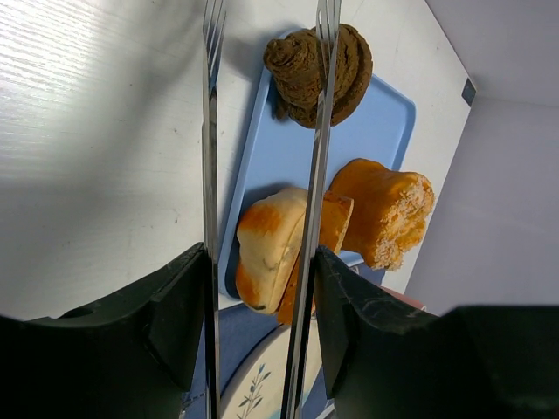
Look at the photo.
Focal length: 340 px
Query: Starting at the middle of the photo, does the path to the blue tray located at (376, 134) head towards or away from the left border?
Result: away from
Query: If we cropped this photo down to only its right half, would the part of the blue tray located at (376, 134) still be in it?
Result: yes
